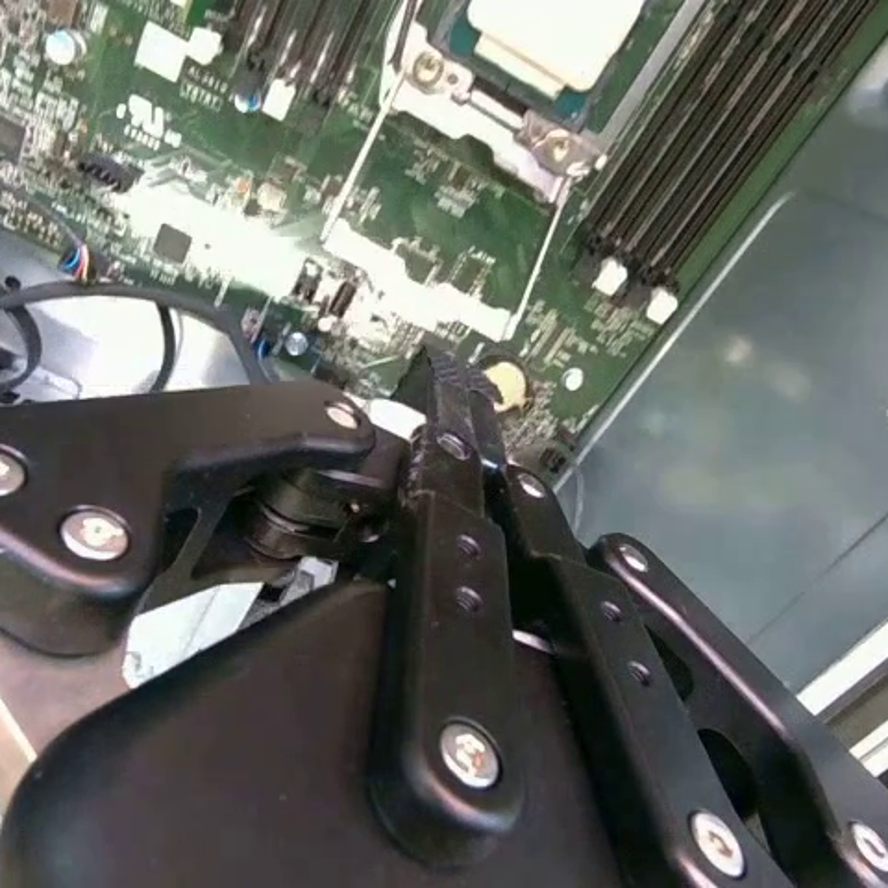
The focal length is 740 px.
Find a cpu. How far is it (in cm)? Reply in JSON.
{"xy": [555, 34], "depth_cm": 20.5}
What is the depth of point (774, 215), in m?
0.229
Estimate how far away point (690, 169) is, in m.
0.230
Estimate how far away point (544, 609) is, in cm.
9.8
